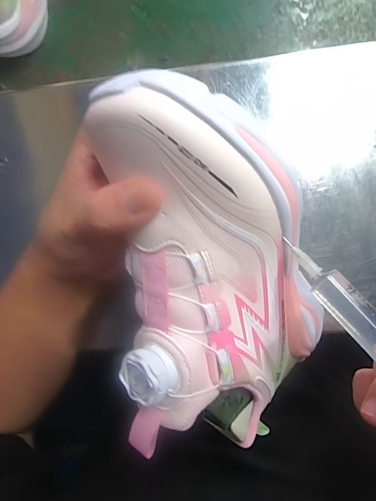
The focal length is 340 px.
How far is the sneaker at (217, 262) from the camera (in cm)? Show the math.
Opposite edges: (183, 73), (234, 443)
Actual size parallel to the image plane ≈ 21.8 cm
Size in pixels = sqrt((234 - 183)^2 + (443 - 73)^2) = 373 px
Distance from the camera = focal length * actual size / size in pixels = 340 * 21.8 / 373 = 19.9 cm
